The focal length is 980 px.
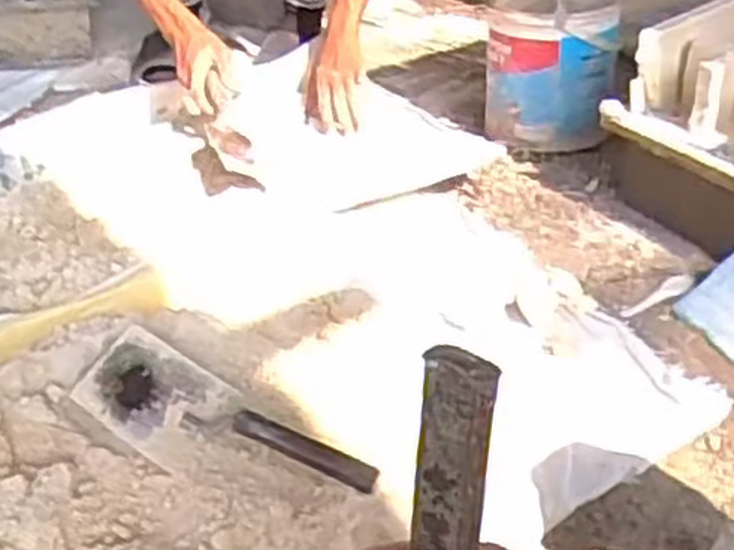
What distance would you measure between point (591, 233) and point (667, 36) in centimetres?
23.8

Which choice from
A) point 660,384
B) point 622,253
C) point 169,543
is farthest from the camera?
point 622,253

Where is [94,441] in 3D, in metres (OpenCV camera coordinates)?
(-0.248, 0.152, 0.887)

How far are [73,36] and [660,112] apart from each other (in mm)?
950

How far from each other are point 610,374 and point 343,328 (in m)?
0.267

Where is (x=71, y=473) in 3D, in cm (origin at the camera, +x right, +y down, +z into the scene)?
(-24.9, 16.7, 82.0)

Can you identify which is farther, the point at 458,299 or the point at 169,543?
the point at 458,299

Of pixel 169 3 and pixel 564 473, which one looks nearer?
pixel 564 473

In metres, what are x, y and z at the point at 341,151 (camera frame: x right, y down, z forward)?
(-0.036, -0.173, 1.380)

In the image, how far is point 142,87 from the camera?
1.493m

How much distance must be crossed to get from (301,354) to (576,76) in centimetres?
57.5

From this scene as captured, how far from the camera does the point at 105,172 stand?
4.209ft

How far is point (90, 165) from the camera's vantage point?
4.282 ft

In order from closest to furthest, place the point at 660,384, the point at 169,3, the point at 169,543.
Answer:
the point at 169,543 → the point at 660,384 → the point at 169,3

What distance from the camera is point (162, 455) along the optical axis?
871 millimetres

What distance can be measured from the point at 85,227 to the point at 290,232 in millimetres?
245

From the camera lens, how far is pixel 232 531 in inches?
31.34

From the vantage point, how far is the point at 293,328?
1.001 m

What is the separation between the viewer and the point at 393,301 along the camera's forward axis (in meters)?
1.048

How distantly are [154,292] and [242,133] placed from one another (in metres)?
0.327

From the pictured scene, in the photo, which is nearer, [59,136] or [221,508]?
[221,508]

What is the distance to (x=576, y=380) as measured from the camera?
96.4 cm

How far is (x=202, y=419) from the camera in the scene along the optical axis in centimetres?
89.9
